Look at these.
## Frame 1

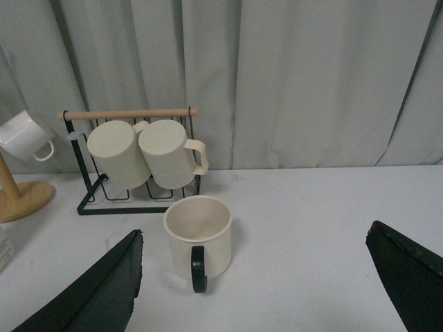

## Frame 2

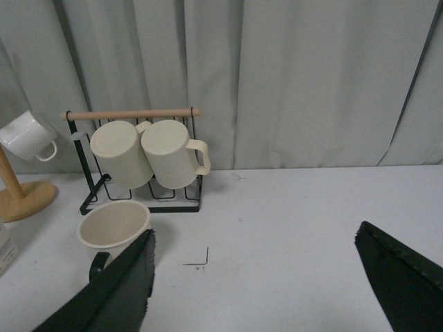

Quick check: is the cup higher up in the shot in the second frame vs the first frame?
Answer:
Yes
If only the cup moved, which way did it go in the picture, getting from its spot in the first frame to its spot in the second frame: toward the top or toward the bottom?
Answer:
Toward the top
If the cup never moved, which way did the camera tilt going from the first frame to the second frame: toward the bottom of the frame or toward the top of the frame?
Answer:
Toward the bottom of the frame
